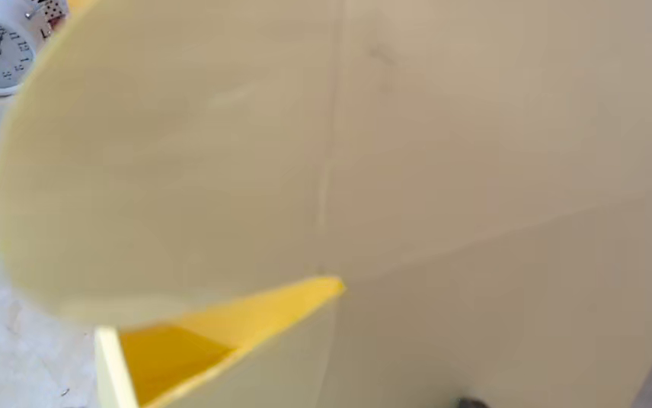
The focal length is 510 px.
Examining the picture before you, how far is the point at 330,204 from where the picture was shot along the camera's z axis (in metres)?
0.062

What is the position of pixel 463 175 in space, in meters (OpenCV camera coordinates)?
(0.018, -0.004, 0.074)

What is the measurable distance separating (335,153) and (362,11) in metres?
0.015

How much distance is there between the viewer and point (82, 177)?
0.046 meters

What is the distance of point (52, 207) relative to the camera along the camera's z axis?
0.046 m

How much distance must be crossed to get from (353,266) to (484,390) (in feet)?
0.177

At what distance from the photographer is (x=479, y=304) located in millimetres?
91

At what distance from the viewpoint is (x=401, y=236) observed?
72mm

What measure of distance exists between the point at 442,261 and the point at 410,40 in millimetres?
33

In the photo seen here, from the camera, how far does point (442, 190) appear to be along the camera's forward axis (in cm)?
7.3

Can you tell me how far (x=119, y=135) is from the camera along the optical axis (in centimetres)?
4.6

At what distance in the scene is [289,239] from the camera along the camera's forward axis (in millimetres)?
61

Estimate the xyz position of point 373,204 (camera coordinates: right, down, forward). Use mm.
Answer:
(6, 0, 66)

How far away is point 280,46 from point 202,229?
20 millimetres

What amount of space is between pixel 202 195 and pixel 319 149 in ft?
0.047

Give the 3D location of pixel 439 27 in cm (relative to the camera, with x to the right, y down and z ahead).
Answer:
(1.3, -2.0, 6.1)

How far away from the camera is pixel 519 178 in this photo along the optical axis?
8.2 centimetres

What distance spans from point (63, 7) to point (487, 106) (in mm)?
644
